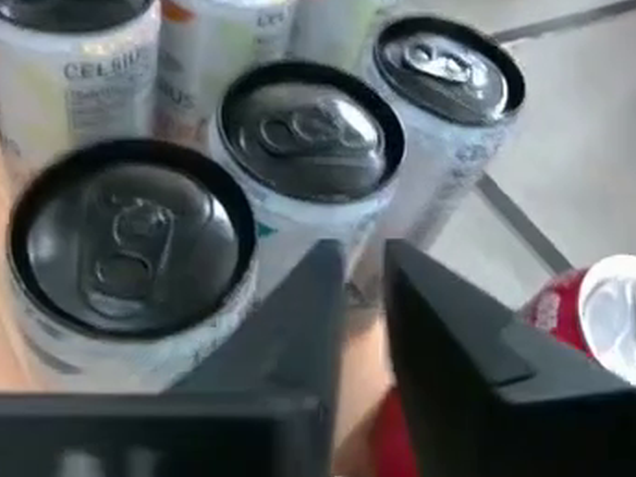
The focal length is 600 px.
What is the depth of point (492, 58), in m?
0.209
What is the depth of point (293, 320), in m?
0.073
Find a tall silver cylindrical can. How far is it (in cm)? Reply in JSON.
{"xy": [305, 132], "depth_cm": 16.7}
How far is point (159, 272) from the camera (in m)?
0.131
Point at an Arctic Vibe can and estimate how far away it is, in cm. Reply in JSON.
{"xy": [132, 237], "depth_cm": 13.4}
